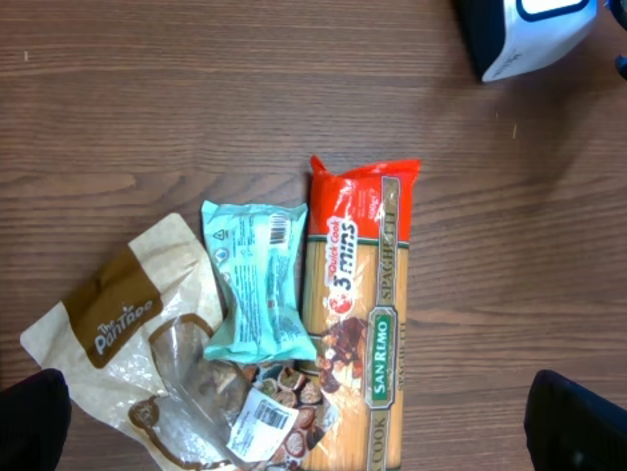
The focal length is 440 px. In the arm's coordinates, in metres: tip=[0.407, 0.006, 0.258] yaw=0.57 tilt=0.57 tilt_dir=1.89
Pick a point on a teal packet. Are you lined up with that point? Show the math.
Teal packet: pixel (252, 232)
Going straight down, the gripper lands at: (240, 316)
Error right in the image ≈ 0.008 m
Error up in the image ≈ 0.064 m
Image right, in the arm's axes = (cos(yaw), sin(yaw)) = (cos(0.57), sin(0.57)) = (0.842, 0.540)
Image up, in the arm's axes = (-sin(yaw), cos(yaw)) = (-0.540, 0.842)
Move = error right × image right + error up × image up = 0.008 × (0.842, 0.540) + 0.064 × (-0.540, 0.842) = (-0.028, 0.058) m
New position = tip + move = (0.407, 0.006) + (-0.028, 0.058) = (0.379, 0.064) m
Length of the move = √((-0.028)² + 0.058²) = 0.064 m
Lined up (within 0.02 m)? 0.064 ≥ 0.02, so no
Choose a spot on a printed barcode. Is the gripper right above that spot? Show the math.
Printed barcode: pixel (270, 415)
Going straight down, the gripper lands at: (240, 316)
Error right in the image ≈ 0.021 m
Error up in the image ≈ -0.069 m
Image right, in the arm's axes = (cos(yaw), sin(yaw)) = (cos(0.57), sin(0.57)) = (0.842, 0.540)
Image up, in the arm's axes = (-sin(yaw), cos(yaw)) = (-0.540, 0.842)
Move = error right × image right + error up × image up = 0.021 × (0.842, 0.540) + (-0.069) × (-0.540, 0.842) = (0.055, -0.047) m
New position = tip + move = (0.407, 0.006) + (0.055, -0.047) = (0.462, -0.041) m
Length of the move = √(0.055² + (-0.047)²) = 0.072 m
Lined up (within 0.02 m)? 0.072 ≥ 0.02, so no
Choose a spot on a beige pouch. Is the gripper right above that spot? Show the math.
Beige pouch: pixel (122, 335)
Going straight down, the gripper lands at: (240, 316)
Error right in the image ≈ -0.085 m
Error up in the image ≈ -0.013 m
Image right, in the arm's axes = (cos(yaw), sin(yaw)) = (cos(0.57), sin(0.57)) = (0.842, 0.540)
Image up, in the arm's axes = (-sin(yaw), cos(yaw)) = (-0.540, 0.842)
Move = error right × image right + error up × image up = -0.085 × (0.842, 0.540) + (-0.013) × (-0.540, 0.842) = (-0.065, -0.057) m
New position = tip + move = (0.407, 0.006) + (-0.065, -0.057) = (0.342, -0.051) m
Length of the move = √((-0.065)² + (-0.057)²) = 0.086 m
Lined up (within 0.02 m)? 0.086 ≥ 0.02, so no
